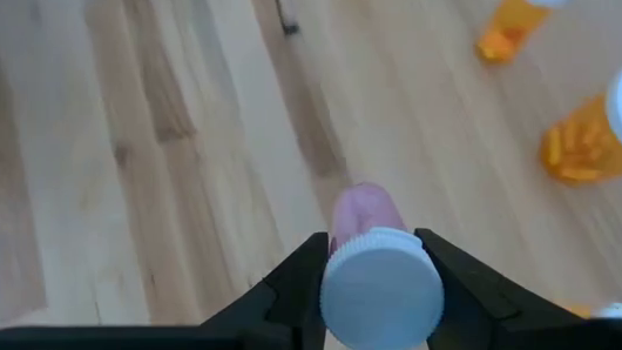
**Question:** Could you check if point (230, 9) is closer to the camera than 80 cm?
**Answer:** Yes.

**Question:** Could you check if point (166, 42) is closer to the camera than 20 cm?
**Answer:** No.

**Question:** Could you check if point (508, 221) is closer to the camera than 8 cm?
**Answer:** No.

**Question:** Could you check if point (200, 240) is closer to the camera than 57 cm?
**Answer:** Yes.

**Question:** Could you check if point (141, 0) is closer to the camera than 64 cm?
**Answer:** Yes.

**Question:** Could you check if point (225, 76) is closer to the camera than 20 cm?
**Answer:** No.

